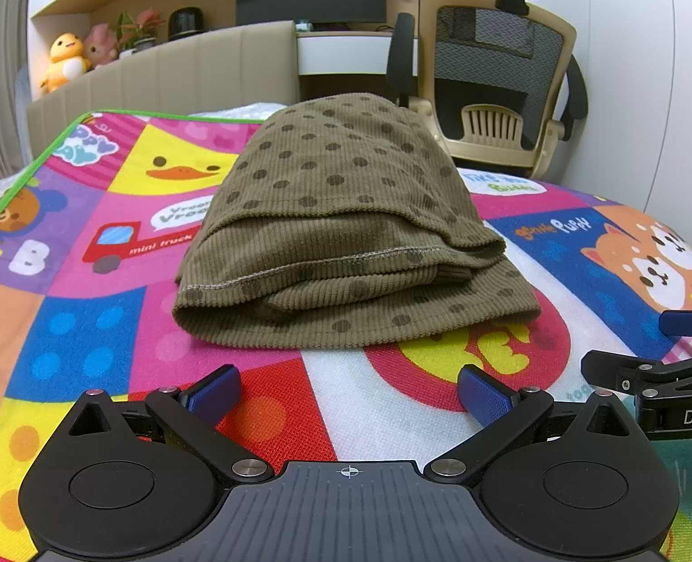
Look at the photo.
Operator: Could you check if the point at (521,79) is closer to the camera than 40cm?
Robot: Nope
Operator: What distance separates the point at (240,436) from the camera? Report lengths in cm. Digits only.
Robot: 12.4
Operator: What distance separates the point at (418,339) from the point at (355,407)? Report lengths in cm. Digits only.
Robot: 5.2
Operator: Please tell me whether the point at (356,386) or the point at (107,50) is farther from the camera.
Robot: point at (107,50)
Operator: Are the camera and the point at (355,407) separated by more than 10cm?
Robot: Yep
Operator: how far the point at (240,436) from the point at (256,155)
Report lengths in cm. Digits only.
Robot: 17.7
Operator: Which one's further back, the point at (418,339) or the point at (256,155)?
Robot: point at (256,155)
